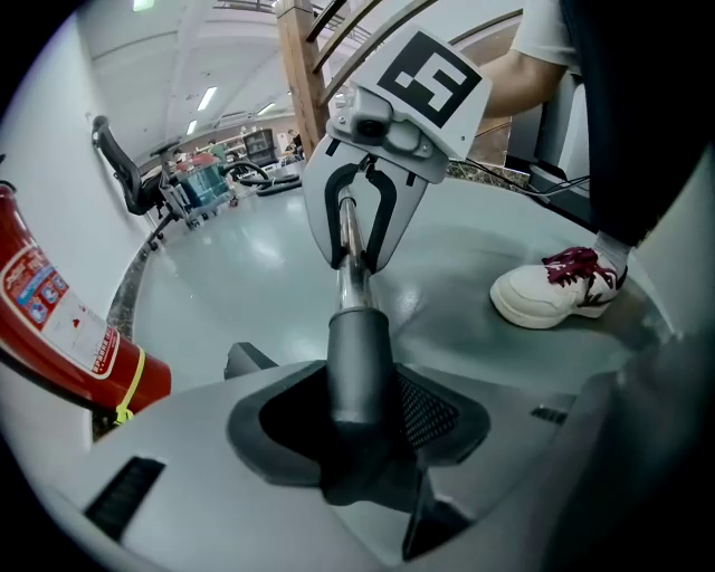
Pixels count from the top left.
The additional distance from the camera to the surface at 442,228, beyond the surface at 226,292, is 67 millimetres.
As far as I can tell, the surface at 356,400 is 72 millimetres from the camera.
The photo places the wand near 352,251 at a depth of 162 millimetres.
From the camera's viewpoint, the closer of the surface at 398,231 and the surface at 446,267 is the surface at 398,231.
Along the camera's viewing axis, the surface at 304,372 is 78 millimetres out.
